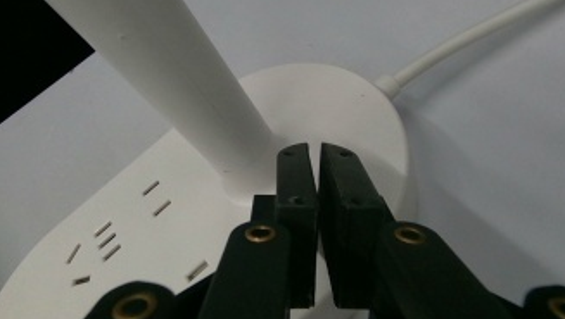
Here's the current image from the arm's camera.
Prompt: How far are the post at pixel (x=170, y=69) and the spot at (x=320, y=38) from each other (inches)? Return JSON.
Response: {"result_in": 6}

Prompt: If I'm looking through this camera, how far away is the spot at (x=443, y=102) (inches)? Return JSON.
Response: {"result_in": 6}

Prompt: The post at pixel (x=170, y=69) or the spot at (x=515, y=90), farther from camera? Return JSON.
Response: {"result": "spot at (x=515, y=90)"}

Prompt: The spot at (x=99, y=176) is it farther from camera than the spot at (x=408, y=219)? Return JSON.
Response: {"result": true}

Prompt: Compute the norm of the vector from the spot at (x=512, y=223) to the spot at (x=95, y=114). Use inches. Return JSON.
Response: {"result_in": 10}

